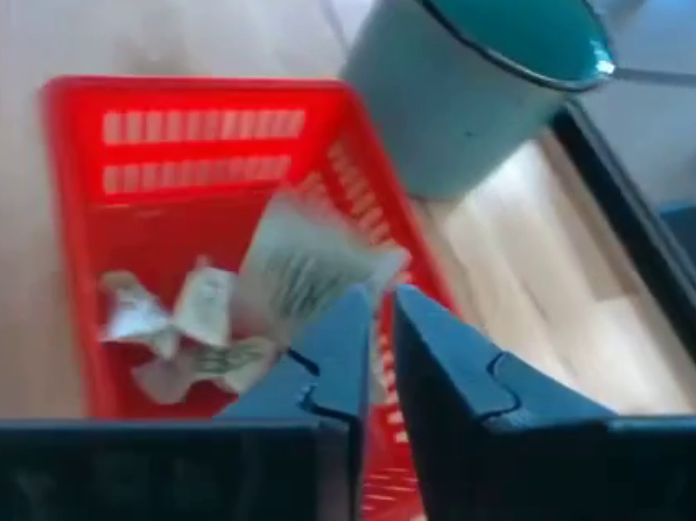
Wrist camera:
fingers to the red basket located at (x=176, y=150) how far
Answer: 5.0 inches
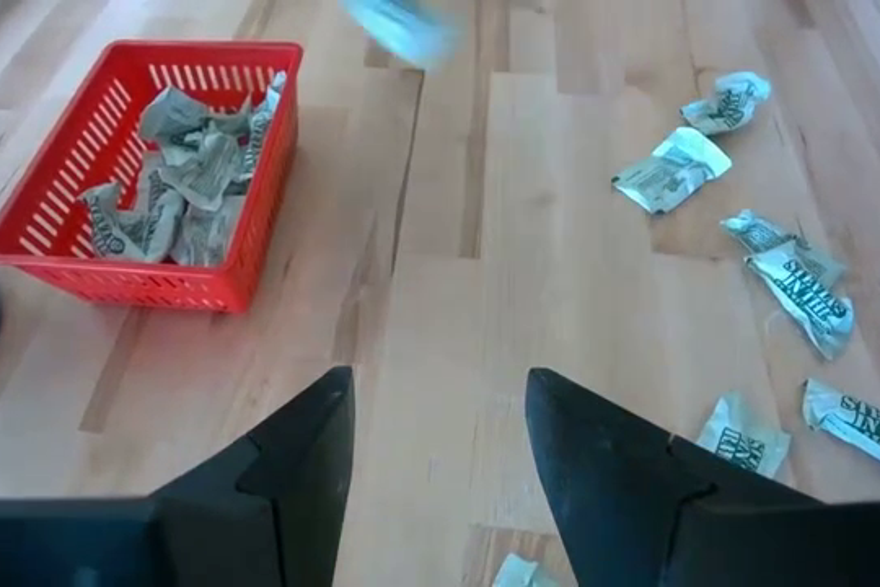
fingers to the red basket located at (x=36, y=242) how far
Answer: 8.9 inches
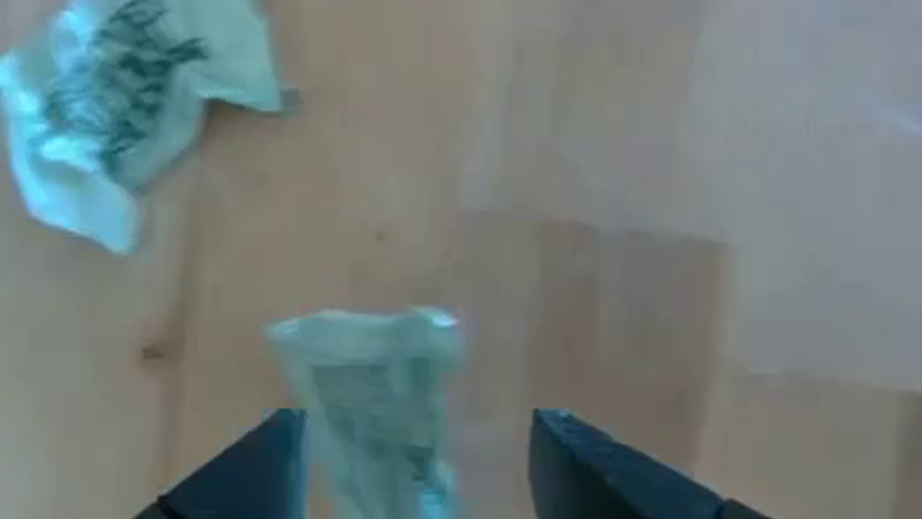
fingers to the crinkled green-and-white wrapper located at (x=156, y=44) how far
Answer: 3.1 inches
